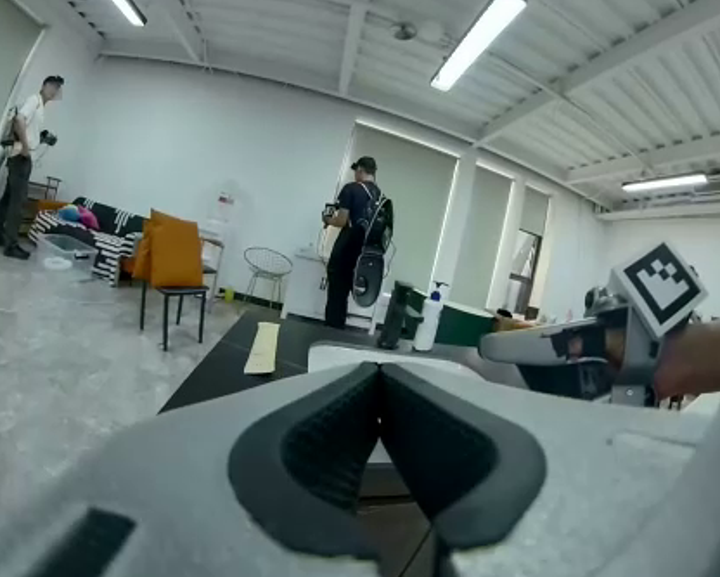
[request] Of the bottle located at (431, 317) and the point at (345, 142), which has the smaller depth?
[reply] The bottle located at (431, 317).
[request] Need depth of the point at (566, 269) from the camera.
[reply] Approximately 373.7 cm.
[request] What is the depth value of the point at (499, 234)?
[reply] Approximately 366.7 cm.
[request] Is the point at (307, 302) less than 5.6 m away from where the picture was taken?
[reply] Yes.
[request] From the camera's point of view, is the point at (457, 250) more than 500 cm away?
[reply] No.
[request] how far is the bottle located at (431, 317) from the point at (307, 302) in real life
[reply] Approximately 211.3 cm.
